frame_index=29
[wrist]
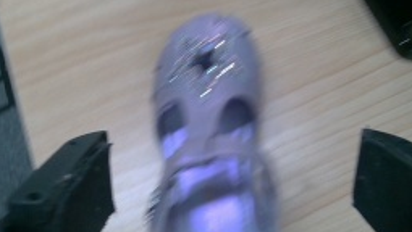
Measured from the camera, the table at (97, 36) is 27 cm away.
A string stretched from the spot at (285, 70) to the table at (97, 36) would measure 14 cm.
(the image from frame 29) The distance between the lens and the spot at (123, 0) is 28 cm.
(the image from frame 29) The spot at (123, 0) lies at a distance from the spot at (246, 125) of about 14 cm.
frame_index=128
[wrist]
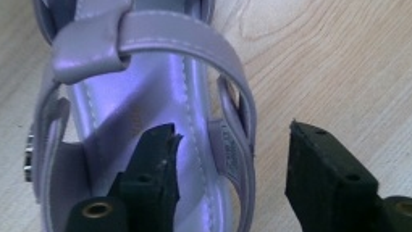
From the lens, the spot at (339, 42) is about 15 cm away.
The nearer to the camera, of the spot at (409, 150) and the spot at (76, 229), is the spot at (76, 229).
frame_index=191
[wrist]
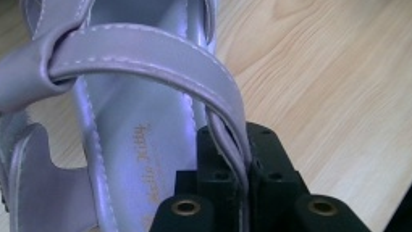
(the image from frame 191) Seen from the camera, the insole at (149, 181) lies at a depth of 12 cm.
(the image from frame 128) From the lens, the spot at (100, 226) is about 6 cm away.
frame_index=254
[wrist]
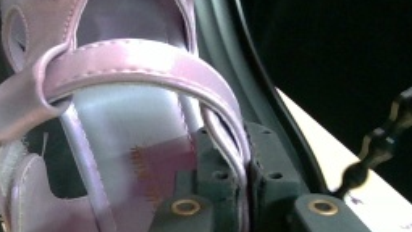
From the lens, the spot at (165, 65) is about 8 cm away.
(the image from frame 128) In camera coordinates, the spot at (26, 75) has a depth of 15 cm.
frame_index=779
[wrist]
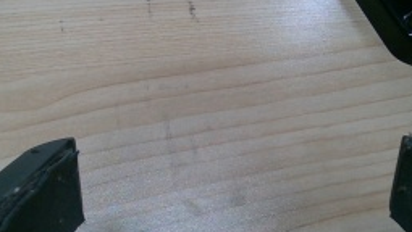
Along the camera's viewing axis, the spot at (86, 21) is 17 cm out.
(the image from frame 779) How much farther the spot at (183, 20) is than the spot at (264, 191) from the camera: 5 cm.
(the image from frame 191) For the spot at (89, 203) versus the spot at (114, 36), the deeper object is the spot at (89, 203).
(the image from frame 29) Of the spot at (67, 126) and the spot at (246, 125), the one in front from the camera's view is the spot at (246, 125).
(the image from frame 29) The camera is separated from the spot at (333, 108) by 23 cm.
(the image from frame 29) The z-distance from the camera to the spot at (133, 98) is 25 cm.
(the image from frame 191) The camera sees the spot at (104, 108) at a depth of 13 cm.
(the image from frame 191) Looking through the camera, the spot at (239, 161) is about 9 cm away.
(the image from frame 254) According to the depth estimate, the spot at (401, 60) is 82 cm from the camera.
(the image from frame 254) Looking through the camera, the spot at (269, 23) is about 130 cm away.
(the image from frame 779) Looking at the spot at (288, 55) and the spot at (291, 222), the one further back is the spot at (288, 55).
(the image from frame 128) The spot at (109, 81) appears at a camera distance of 15 cm.
